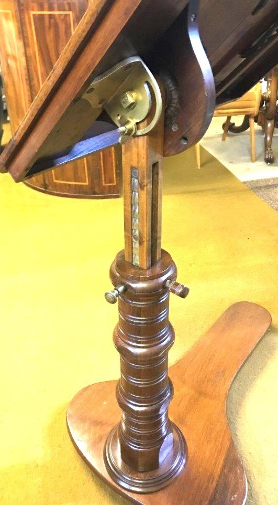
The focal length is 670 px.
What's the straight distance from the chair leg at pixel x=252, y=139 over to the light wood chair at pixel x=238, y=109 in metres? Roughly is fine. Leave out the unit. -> 0.2
